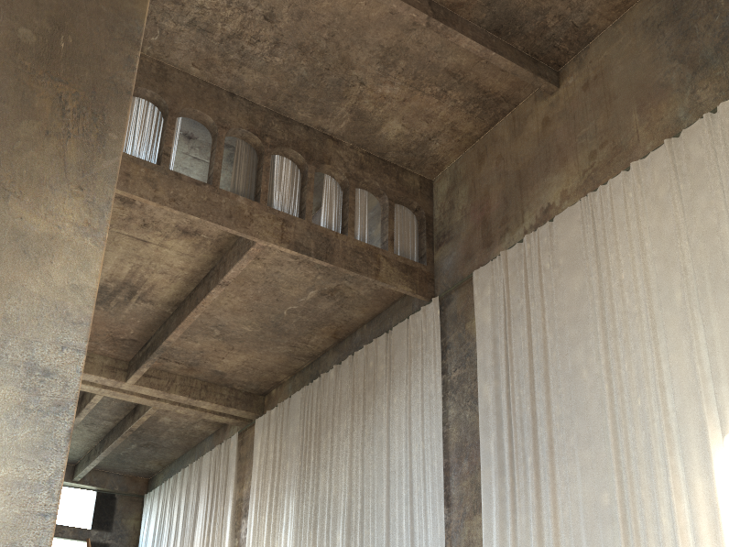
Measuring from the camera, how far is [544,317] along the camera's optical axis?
12.1m

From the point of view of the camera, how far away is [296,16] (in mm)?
13226

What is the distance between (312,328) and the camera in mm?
17423

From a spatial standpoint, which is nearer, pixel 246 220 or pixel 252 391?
pixel 246 220

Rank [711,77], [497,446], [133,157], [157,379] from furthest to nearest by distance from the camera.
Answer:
[157,379] → [133,157] → [497,446] → [711,77]

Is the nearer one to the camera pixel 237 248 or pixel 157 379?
pixel 237 248

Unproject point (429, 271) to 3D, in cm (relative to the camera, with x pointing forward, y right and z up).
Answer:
(1540, 122, 2)

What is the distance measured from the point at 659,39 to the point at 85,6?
9652 mm

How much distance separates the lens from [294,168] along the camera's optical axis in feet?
49.6

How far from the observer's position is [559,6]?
512 inches

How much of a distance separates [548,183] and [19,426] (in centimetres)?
1106

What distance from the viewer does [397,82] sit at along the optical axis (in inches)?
565

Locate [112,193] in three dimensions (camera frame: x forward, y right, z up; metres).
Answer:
(4.26, -1.31, 0.41)

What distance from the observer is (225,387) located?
20.2 m

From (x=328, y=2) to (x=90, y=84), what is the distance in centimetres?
909

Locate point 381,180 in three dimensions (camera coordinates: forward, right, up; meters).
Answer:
(15.77, 0.32, 1.76)

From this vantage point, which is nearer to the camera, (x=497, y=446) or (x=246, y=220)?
(x=497, y=446)

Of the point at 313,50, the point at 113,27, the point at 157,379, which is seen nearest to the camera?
the point at 113,27

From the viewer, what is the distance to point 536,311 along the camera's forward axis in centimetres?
1228

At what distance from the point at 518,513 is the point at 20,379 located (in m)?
8.97

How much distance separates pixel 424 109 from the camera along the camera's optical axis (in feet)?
48.9

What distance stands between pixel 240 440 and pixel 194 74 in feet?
34.5

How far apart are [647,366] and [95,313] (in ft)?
37.9
